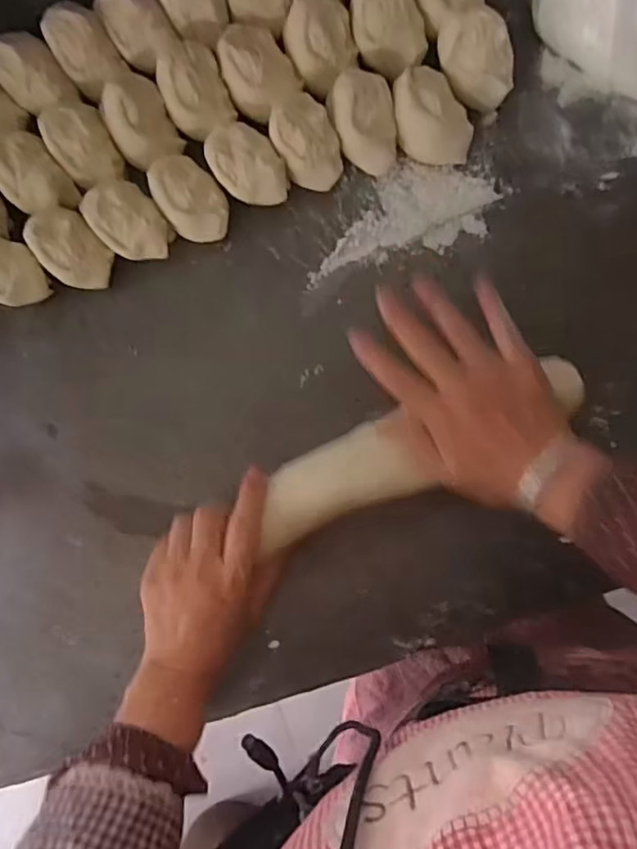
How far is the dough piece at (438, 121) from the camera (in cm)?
46.6
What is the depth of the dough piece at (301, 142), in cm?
46.2
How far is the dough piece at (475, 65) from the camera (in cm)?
45.4
